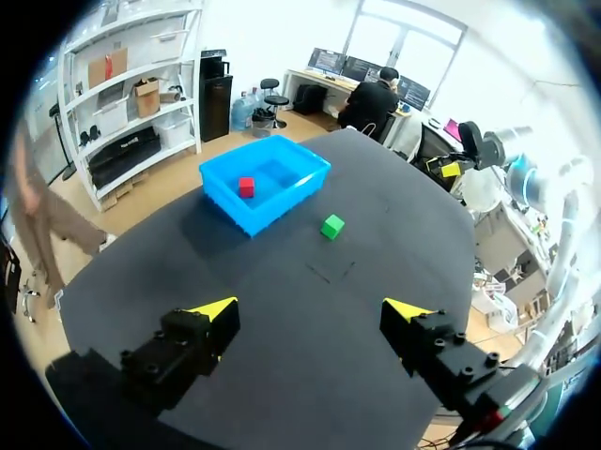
The z-distance from the camera to the surface at <149, 190> is 1.16 m.
The depth at the surface at <314, 159> is 0.42 m.
The z-distance from the camera to the surface at <156, 262> is 0.26 m.
By my estimate, the surface at <318, 74> is 2.12 m from the camera.
The direct distance between the surface at <156, 262> and the surface at <247, 189> works out to 0.22 m.
In terms of distance to the camera, between the surface at <321, 118> and the surface at <247, 189> the larger belongs to the surface at <321, 118>.
The surface at <318, 74> lies at a distance from the surface at <149, 190> of about 2.50 m.
